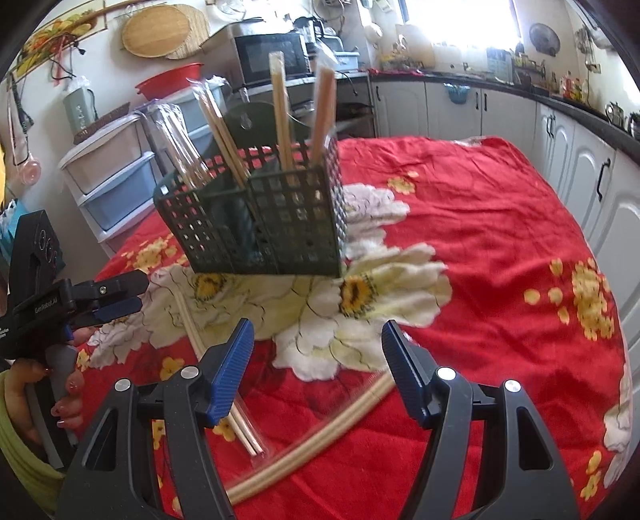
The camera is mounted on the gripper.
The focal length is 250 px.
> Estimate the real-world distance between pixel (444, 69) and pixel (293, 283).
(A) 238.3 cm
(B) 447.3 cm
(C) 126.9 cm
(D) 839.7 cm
A
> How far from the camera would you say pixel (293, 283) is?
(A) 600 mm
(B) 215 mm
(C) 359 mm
B
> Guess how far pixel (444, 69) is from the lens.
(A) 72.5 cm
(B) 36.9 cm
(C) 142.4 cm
C
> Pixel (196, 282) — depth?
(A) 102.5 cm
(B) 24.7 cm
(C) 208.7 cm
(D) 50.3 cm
B
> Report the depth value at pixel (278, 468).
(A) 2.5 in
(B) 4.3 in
B
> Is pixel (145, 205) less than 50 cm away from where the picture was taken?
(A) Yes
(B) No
B
